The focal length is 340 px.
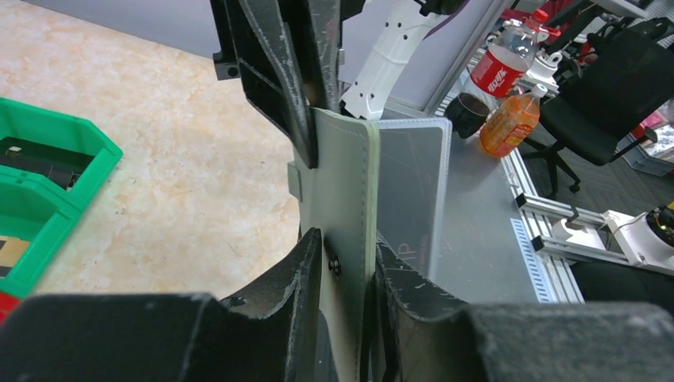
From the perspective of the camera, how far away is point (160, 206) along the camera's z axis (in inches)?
20.87

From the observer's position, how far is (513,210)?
82.0 cm

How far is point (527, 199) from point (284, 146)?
1.939 ft

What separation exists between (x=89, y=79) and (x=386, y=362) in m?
0.779

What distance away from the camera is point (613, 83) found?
2.271m

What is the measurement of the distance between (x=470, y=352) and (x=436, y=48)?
0.899 m

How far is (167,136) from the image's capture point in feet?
2.028

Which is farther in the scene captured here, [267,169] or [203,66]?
[203,66]

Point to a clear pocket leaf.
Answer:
(414, 191)

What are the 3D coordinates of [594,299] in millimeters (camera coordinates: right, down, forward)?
(535, 231, 722)

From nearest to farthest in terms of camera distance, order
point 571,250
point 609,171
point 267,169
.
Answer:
point 267,169 < point 571,250 < point 609,171

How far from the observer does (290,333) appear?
0.072m

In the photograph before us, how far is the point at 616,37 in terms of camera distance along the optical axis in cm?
223.9

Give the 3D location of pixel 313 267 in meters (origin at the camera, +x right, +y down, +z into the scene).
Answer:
(-0.010, 0.026, 0.117)

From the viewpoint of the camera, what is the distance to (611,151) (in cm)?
219.4

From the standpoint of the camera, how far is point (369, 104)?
57.4 centimetres

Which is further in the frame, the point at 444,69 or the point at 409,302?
the point at 444,69

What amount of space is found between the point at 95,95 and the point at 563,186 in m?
2.918
